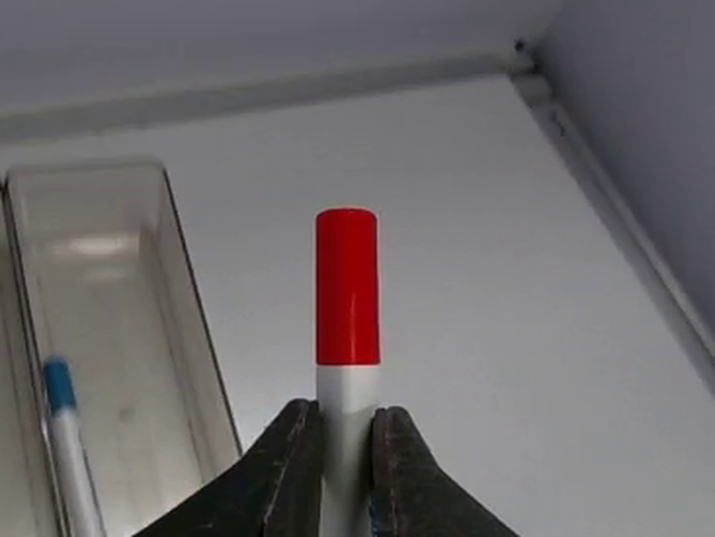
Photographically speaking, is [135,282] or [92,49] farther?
[92,49]

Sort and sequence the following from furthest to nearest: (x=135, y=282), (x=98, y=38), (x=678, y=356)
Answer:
(x=678, y=356), (x=98, y=38), (x=135, y=282)

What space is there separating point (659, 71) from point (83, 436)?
1.559ft

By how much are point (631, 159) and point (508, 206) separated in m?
0.14

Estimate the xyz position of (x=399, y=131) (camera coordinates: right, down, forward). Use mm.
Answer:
(30, -95, 548)

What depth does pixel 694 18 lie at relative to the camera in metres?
0.54

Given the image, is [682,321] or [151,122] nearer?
[151,122]

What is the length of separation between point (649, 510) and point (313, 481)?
38.4 cm

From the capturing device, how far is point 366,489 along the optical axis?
0.470ft

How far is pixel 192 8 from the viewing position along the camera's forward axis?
48.6 centimetres

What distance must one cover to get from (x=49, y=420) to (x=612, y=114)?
48.3cm

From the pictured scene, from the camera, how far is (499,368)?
0.47m

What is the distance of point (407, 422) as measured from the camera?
0.13m

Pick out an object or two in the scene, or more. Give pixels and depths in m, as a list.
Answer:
- red cap [348, 291]: 0.149 m
- blue-capped pen [67, 442]: 0.361 m

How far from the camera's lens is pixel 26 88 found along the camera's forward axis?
476mm

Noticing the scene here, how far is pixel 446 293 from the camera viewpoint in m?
0.48

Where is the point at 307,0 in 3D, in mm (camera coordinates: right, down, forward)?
(-33, -176, 522)

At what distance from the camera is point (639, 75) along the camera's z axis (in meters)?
0.59
